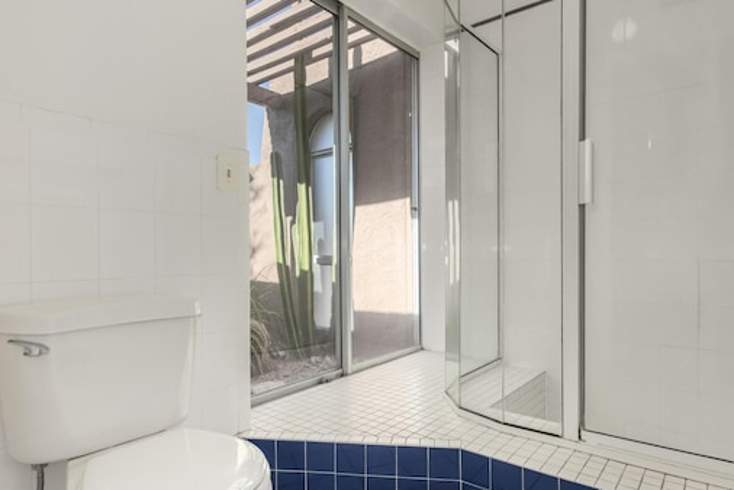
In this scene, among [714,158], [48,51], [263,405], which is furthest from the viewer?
[263,405]

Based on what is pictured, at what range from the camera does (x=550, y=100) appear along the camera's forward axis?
1750 mm

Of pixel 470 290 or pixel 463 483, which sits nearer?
pixel 463 483

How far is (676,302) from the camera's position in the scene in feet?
5.13

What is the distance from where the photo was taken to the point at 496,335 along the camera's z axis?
1.98 metres

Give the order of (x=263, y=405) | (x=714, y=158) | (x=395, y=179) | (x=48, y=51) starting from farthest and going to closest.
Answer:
(x=395, y=179)
(x=263, y=405)
(x=714, y=158)
(x=48, y=51)

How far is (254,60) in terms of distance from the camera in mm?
2076

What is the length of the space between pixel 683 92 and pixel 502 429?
4.60ft

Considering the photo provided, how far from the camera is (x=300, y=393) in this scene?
2.11 metres

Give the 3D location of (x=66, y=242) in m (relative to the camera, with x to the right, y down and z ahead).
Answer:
(-0.83, -0.01, 1.32)

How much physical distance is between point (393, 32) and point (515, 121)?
1.20 metres

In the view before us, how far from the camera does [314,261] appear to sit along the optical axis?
2315 mm

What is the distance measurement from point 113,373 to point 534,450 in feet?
4.25

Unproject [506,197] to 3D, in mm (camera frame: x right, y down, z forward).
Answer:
(591, -198, 1903)

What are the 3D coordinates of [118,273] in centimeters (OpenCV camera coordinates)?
(-75, 9, 142)

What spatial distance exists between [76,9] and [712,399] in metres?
2.34

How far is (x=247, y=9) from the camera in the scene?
2.04 m

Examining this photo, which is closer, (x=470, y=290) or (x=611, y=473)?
(x=611, y=473)

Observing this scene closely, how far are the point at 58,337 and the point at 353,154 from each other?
173cm

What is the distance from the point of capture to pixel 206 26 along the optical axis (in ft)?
5.48

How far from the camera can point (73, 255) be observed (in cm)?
133

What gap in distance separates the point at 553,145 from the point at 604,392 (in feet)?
3.04

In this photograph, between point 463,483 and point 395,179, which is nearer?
point 463,483
